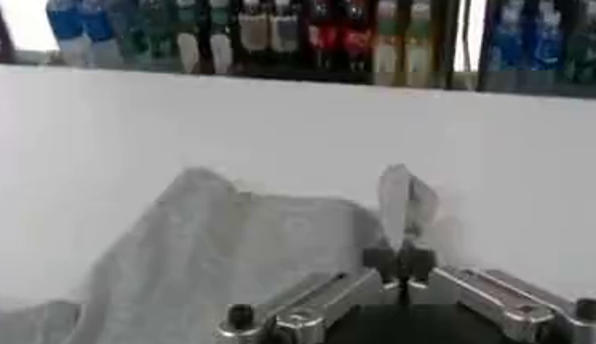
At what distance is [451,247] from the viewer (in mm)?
230

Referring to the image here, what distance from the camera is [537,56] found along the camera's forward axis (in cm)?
101.9

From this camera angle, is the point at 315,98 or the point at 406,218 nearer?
the point at 406,218

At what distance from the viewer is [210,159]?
0.973 feet

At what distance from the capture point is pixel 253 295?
215 mm

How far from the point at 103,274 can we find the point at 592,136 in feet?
0.868

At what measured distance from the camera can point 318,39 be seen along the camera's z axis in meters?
1.123

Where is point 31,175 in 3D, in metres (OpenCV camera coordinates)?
(-0.136, 0.001, 0.298)

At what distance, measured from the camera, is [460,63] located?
1007mm

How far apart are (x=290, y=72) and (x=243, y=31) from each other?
0.132 meters

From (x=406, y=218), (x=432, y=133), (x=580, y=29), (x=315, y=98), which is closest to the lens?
(x=406, y=218)

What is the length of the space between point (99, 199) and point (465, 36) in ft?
2.772

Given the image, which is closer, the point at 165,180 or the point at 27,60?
the point at 165,180

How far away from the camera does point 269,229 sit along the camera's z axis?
0.247 m

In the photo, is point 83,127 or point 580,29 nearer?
point 83,127

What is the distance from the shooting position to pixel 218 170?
0.288 metres

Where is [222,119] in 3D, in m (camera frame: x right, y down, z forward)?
(-0.044, -0.032, 0.329)

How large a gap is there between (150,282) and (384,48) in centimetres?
95.4

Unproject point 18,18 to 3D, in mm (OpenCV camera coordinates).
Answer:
(-999, -558, 2062)

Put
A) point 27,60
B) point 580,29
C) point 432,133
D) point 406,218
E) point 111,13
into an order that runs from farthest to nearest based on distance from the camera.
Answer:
point 27,60 → point 111,13 → point 580,29 → point 432,133 → point 406,218

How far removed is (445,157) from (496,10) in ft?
2.803

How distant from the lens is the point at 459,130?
11.92 inches

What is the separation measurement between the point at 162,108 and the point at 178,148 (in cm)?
4.9
